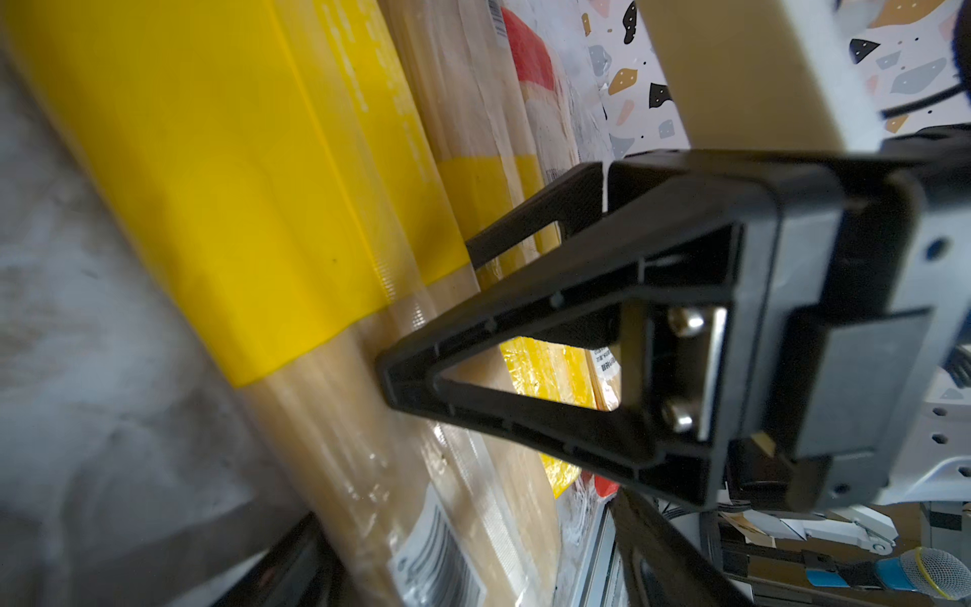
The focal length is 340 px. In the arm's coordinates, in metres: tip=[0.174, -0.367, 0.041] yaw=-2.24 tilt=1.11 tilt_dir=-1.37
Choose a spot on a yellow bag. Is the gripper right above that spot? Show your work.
Yellow bag: pixel (236, 183)
Spot straight below the gripper: (449, 512)
Gap right in the image ≈ -0.066 m
Gap up in the image ≈ 0.067 m
Image right, in the arm's axes = (cos(yaw), sin(yaw)) = (cos(-2.24), sin(-2.24)) = (-0.620, -0.784)
Image up, in the arm's axes = (-sin(yaw), cos(yaw)) = (0.784, -0.620)
Move = gap right · image right + gap up · image up = -0.066 · (-0.620, -0.784) + 0.067 · (0.784, -0.620) = (0.093, 0.010) m
Goal = tip + move = (0.174, -0.367) + (0.093, 0.010) = (0.267, -0.357) m
Length of the move = √(0.093² + 0.010²) = 0.094 m
Lined up (within 0.02 m)? 0.094 ≥ 0.02, so no
